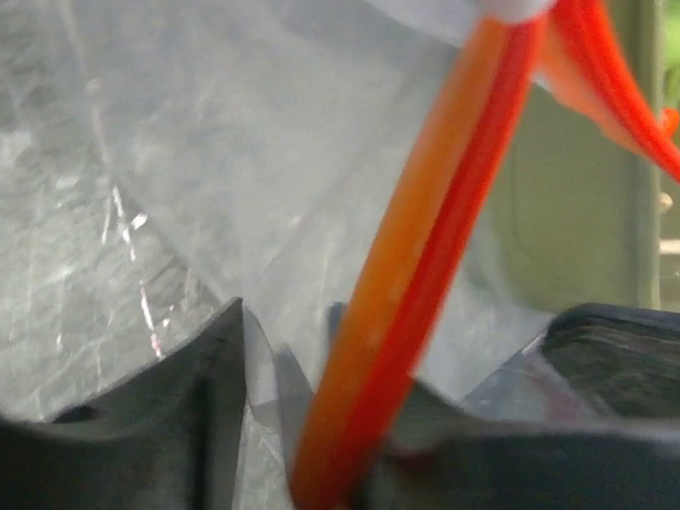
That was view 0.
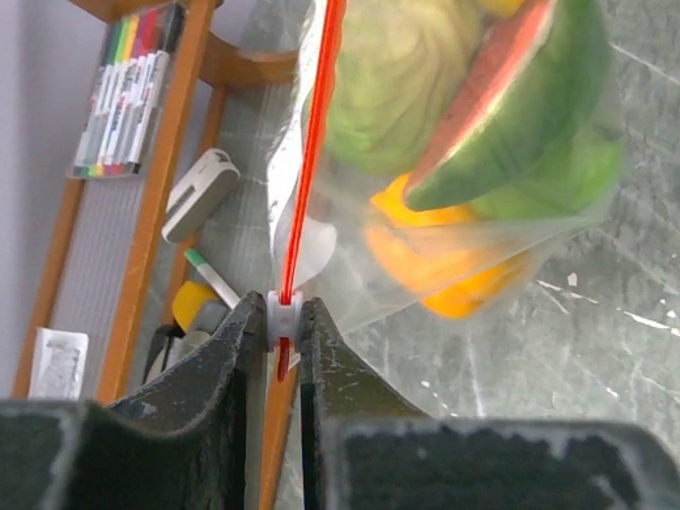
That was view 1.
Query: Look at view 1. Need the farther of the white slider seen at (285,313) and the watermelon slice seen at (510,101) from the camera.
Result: The watermelon slice
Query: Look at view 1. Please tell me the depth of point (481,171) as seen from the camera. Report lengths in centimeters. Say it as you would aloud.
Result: Twenty-two centimetres
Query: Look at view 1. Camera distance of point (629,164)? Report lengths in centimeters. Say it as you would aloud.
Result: Thirty-eight centimetres
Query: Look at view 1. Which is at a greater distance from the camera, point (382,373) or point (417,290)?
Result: Point (382,373)
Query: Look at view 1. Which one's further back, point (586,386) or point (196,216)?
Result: Point (196,216)
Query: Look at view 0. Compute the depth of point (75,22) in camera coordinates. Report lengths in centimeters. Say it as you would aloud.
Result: Twenty-seven centimetres
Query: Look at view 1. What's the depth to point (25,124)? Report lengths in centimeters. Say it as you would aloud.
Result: Fifty-two centimetres
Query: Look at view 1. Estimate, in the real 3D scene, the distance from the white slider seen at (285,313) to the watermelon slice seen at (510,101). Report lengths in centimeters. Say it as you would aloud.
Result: Thirteen centimetres
